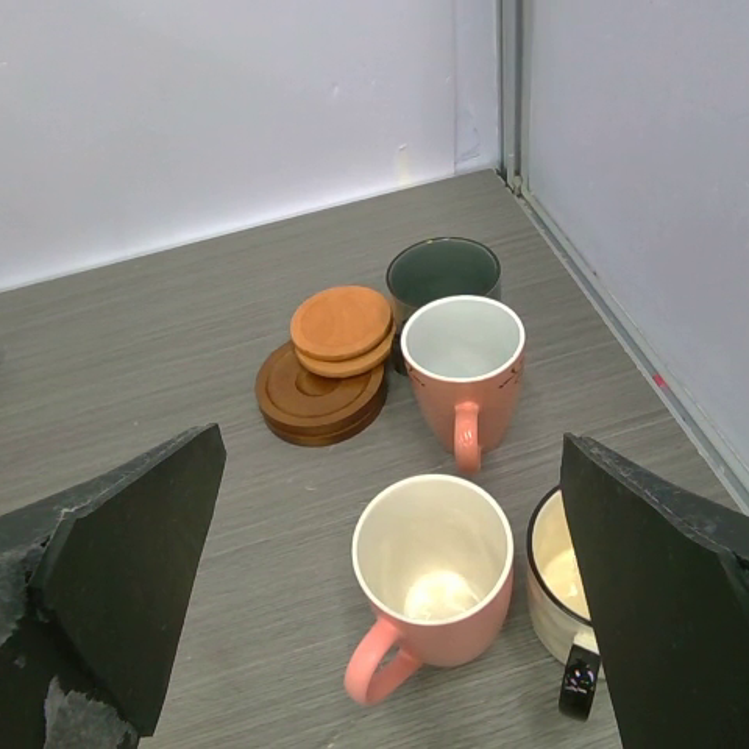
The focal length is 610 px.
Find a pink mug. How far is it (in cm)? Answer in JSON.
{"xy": [433, 546], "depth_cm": 36.2}
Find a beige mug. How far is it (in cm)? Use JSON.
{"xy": [557, 601], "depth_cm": 30.6}
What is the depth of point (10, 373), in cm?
60.1
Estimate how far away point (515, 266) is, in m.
0.614
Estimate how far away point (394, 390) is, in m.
0.519
